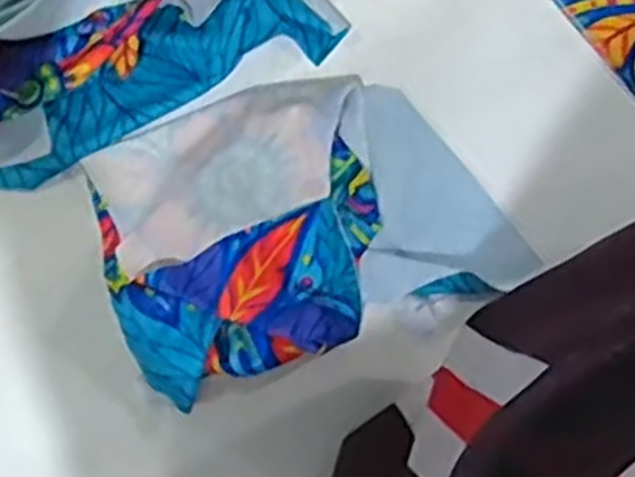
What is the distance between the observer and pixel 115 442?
64.1 centimetres

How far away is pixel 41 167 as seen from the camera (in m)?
0.660

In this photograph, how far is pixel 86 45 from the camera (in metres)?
0.651

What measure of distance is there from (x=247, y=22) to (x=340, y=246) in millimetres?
183

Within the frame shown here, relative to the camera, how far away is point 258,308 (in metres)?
0.619

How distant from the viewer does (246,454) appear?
653 millimetres

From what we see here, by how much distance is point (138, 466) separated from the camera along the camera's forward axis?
64.0 cm

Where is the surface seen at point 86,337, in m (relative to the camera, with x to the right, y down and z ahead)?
(-0.166, 0.071, 0.642)

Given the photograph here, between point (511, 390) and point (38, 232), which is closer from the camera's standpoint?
point (511, 390)

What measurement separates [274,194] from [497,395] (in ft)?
0.871

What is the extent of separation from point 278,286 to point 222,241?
50mm

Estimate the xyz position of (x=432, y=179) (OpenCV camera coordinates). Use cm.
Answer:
(8.4, -4.3, 65.6)

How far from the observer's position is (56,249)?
0.653m

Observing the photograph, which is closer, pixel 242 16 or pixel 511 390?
pixel 511 390

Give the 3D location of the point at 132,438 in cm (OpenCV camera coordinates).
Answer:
(-13.2, 14.3, 64.0)

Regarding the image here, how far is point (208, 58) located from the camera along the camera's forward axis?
661 millimetres

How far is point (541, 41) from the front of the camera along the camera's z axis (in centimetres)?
68.9

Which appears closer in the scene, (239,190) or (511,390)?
(511,390)

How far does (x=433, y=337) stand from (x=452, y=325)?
0.69 inches

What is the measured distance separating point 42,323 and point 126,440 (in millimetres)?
103

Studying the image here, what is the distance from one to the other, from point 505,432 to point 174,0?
426mm
